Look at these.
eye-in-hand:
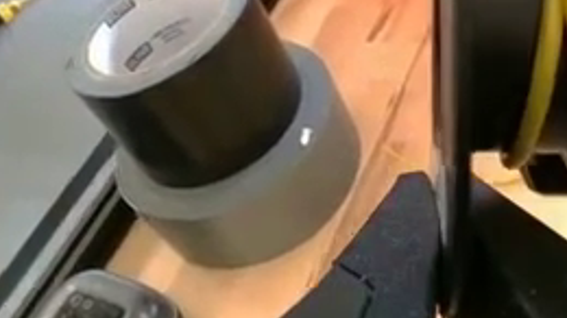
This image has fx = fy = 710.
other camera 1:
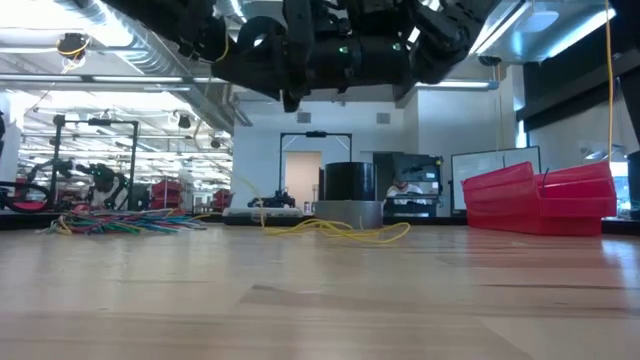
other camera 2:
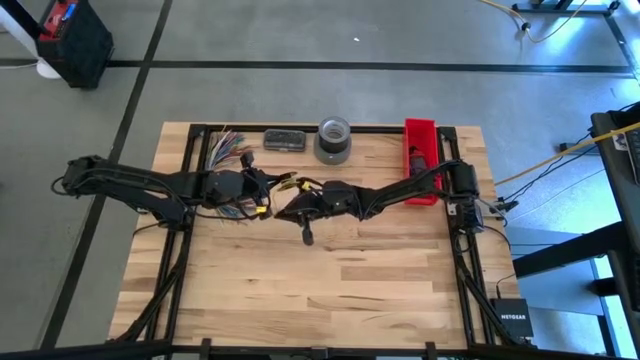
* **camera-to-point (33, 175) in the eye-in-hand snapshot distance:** 1.99 metres
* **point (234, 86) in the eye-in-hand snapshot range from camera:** 0.36 metres
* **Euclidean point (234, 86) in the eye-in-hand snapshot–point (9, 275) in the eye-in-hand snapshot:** 1.57 metres
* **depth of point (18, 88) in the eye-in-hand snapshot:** 2.35 metres
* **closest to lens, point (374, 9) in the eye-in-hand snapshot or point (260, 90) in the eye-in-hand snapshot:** point (260, 90) in the eye-in-hand snapshot
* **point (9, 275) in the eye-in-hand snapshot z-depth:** 1.76 metres
